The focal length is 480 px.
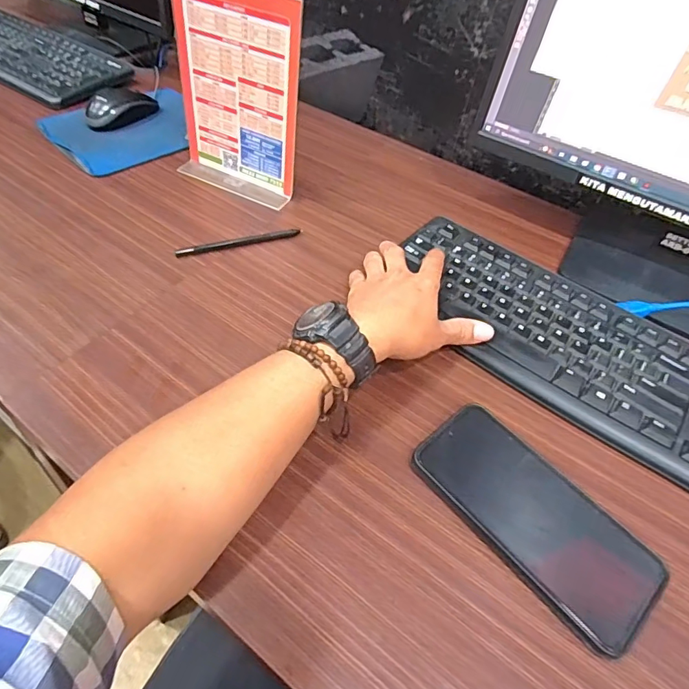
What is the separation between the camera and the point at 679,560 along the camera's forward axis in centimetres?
34.9

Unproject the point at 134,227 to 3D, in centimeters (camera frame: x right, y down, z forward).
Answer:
(-22.7, -12.7, 49.2)

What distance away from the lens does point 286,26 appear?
16.99 inches

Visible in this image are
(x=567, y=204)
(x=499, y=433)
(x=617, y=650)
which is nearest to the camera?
(x=617, y=650)

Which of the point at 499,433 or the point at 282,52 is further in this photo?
the point at 282,52

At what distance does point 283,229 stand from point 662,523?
425 mm

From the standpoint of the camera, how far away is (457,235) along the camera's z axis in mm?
527

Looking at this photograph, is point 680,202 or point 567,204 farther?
point 567,204

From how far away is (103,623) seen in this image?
23.7 cm

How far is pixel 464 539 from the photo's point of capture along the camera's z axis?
0.337 m

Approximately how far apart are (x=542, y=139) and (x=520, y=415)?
11.99 inches

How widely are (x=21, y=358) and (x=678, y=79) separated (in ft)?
2.009

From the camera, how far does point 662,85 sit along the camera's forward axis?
0.434 meters

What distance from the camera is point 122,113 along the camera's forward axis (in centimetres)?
62.8

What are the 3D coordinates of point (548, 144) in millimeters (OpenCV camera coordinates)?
(216, -216, 511)

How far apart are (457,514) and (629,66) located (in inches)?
16.77

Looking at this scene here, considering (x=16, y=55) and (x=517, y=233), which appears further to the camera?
(x=16, y=55)

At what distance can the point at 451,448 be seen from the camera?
370mm

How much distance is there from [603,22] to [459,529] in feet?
1.496

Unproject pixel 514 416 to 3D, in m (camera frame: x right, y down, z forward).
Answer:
(0.138, 0.057, 0.405)

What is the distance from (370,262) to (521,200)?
297 mm

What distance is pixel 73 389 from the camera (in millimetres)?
366

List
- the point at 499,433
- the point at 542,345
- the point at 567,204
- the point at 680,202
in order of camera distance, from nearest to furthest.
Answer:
1. the point at 499,433
2. the point at 542,345
3. the point at 680,202
4. the point at 567,204
